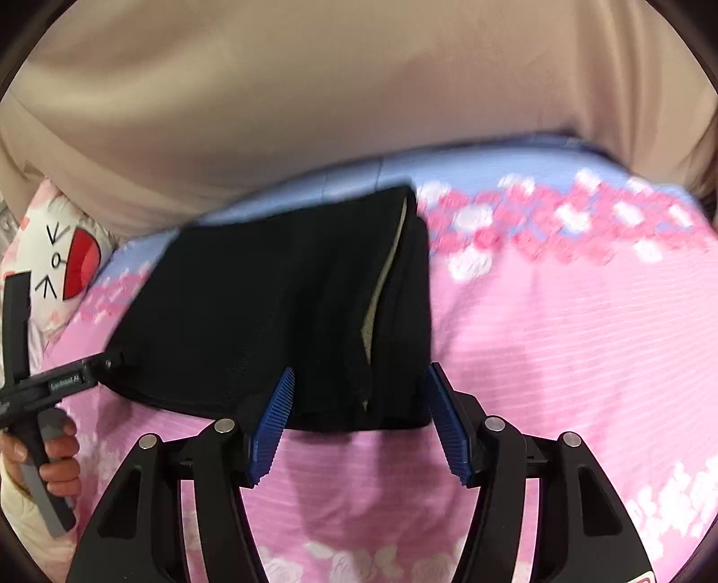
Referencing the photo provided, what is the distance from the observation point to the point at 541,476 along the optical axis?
62 millimetres

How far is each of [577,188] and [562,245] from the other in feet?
0.356

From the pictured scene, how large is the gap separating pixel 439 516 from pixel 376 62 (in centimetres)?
33.1

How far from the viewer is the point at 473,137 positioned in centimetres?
28.9

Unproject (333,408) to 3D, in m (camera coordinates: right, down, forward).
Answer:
(-0.014, 0.053, 0.133)

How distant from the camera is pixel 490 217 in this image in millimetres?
223

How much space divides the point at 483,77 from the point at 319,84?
0.165m

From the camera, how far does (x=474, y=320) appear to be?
0.166 meters

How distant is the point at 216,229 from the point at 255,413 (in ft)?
0.778

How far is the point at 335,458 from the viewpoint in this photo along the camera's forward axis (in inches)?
5.14

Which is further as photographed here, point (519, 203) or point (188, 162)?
point (188, 162)

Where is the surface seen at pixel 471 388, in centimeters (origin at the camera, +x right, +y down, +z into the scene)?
(6.0, 4.7, 13.9)

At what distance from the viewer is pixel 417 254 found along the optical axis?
185 millimetres

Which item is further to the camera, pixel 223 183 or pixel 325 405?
pixel 223 183

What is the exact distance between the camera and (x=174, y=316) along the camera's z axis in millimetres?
199

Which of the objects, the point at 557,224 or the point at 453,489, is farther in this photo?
the point at 557,224

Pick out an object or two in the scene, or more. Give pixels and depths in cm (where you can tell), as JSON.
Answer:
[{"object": "pants", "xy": [269, 305], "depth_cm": 17.7}, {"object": "blue band", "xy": [516, 166]}]

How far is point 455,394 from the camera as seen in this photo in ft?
0.302
